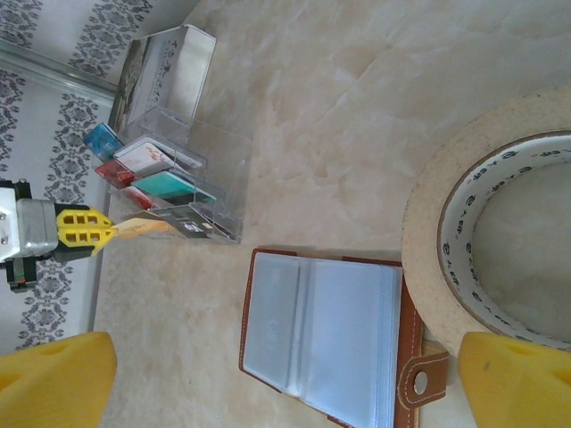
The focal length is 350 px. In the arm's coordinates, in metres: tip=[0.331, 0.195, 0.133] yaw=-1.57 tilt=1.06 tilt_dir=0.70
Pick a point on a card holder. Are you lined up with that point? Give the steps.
Card holder: at (326, 342)
Where the gripper would land if lowered straight down: (440, 337)
Error right in the picture ≈ -0.087 m
Error up in the picture ≈ -0.007 m
Picture right, in the arm's axes = (cos(yaw), sin(yaw)) = (cos(-1.57), sin(-1.57)) = (0.001, -1.000)
Picture up, in the arm's axes = (-sin(yaw), cos(yaw)) = (1.000, 0.001)
Move = error right · picture right + error up · picture up = -0.087 · (0.001, -1.000) + (-0.007) · (1.000, 0.001) = (-0.007, 0.087) m
Goal = tip + move = (0.331, 0.195) + (-0.007, 0.087) = (0.324, 0.282) m
Length of the move = √((-0.007)² + 0.087²) = 0.087 m
Lined up (within 0.02 m)? 0.087 ≥ 0.02, so no
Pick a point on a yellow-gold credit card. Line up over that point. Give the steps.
Yellow-gold credit card: at (144, 226)
Where the gripper would land if lowered straight down: (440, 337)
Error right in the picture ≈ -0.317 m
Error up in the picture ≈ 0.107 m
Picture right, in the arm's axes = (cos(yaw), sin(yaw)) = (cos(-1.57), sin(-1.57)) = (0.001, -1.000)
Picture up, in the arm's axes = (-sin(yaw), cos(yaw)) = (1.000, 0.001)
Move = error right · picture right + error up · picture up = -0.317 · (0.001, -1.000) + 0.107 · (1.000, 0.001) = (0.107, 0.317) m
Goal = tip + move = (0.331, 0.195) + (0.107, 0.317) = (0.438, 0.512) m
Length of the move = √(0.107² + 0.317²) = 0.335 m
Lined up to begin with (within 0.02 m)? 0.335 ≥ 0.02, so no
